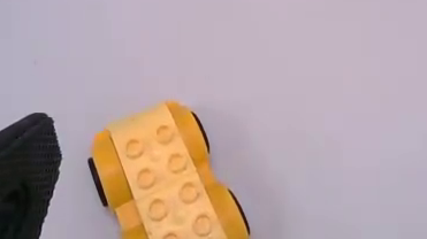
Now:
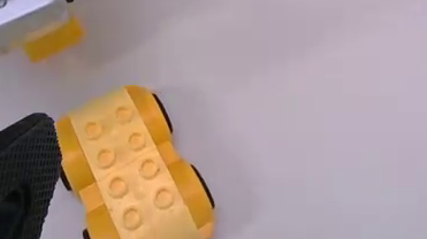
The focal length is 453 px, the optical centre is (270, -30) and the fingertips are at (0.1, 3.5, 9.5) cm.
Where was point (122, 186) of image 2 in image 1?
[162, 209]
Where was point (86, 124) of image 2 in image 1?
[128, 141]
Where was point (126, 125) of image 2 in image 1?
[166, 146]
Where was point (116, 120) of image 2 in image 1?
[157, 139]
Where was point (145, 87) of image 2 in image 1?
[185, 106]
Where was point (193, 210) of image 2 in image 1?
[230, 237]
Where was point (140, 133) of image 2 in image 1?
[181, 155]
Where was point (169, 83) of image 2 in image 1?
[206, 100]
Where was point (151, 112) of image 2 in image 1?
[190, 131]
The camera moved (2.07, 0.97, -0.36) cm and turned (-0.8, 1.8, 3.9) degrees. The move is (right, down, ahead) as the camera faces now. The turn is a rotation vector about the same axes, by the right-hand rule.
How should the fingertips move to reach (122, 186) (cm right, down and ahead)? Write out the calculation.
Match in image 1: (162, 209)
Lens distortion: small
Corrected for the turn = (162, 209) rotated by (0.8, -1.8, -3.9) degrees = (164, 210)
Parallax in x = 164 - 122 = 42 px
Pixels from centre = 164 - 270 = -106 px
Depth = (focal length · move right - pixels from centre · move ahead) / parallax = (453 · 2.07 - (-106) · (-0.36)) / 42 = (937.71 - 38.16) / 42 = 899.55 / 42 = 21.4 cm
Right of the camera = (x - centre x) · depth / focal length = (122 - 270) · 21.4 / 453 = -7.0 cm
Down from the camera = (y - centre y) · depth / focal length = (186 - (-30)) · 21.4 / 453 = 10.2 cm
Offset = (right, down, depth) - fingertips = (-7.0, 10.2, 21.4) - (0.1, 3.5, 9.5) = (-7.1, 6.7, 11.9) cm
Would the fingertips close on that exact spot? no
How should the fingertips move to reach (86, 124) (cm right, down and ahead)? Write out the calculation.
Match in image 1: (128, 141)
Lens distortion: small
Corrected for the turn = (128, 141) rotated by (0.8, -1.8, -3.9) degrees = (125, 145)
Parallax in x = 125 - 86 = 39 px
Pixels from centre = 125 - 270 = -145 px
Depth = (focal length · move right - pixels from centre · move ahead) / parallax = (453 · 2.07 - (-145) · (-0.36)) / 39 = (937.71 - 52.2) / 39 = 885.51 / 39 = 22.7 cm
Right of the camera = (x - centre x) · depth / focal length = (86 - 270) · 22.7 / 453 = -9.2 cm
Down from the camera = (y - centre y) · depth / focal length = (124 - (-30)) · 22.7 / 453 = 7.7 cm
Offset = (right, down, depth) - fingertips = (-9.2, 7.7, 22.7) - (0.1, 3.5, 9.5) = (-9.3, 4.2, 13.2) cm
Would the fingertips close on that exact spot? no
